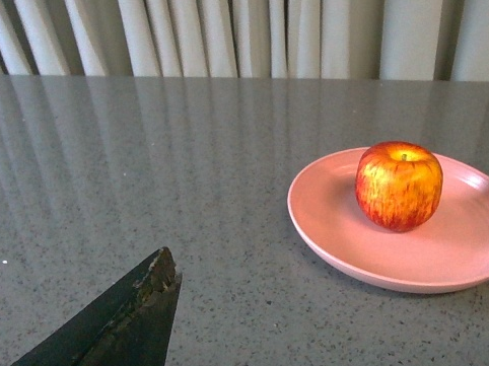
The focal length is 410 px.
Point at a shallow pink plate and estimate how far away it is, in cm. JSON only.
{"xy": [474, 235], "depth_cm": 33.5}
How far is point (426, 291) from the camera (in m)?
0.265
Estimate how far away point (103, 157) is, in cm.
46.0
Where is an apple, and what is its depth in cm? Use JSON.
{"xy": [399, 176], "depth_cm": 30.9}
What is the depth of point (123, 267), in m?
0.307
